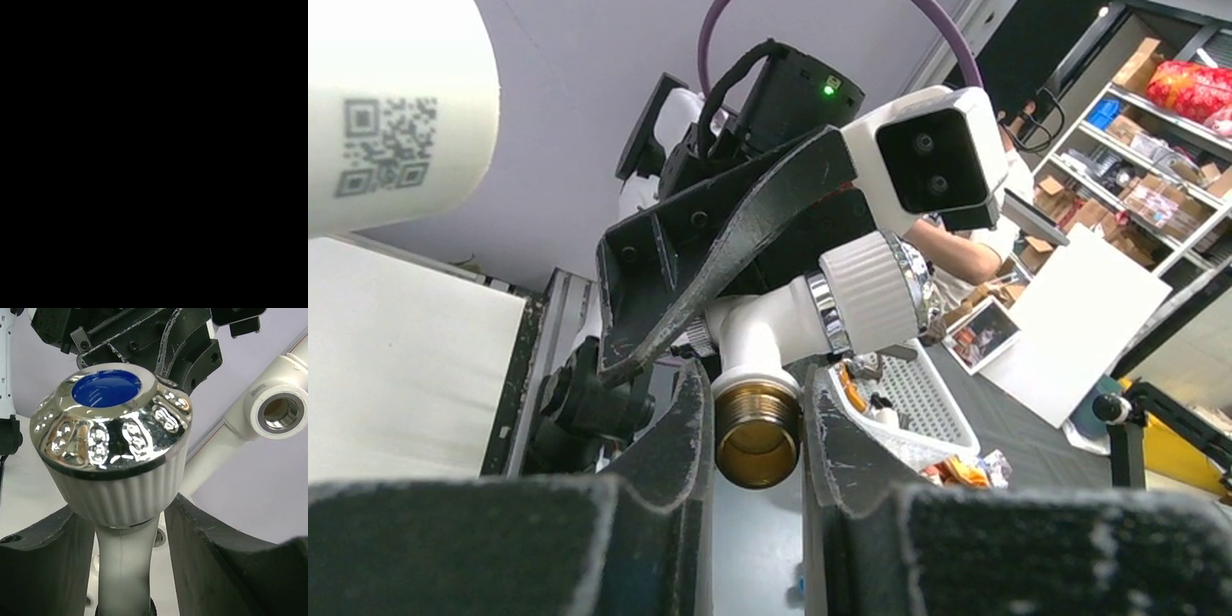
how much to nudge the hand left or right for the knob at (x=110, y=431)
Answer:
Close to 0.005 m left.
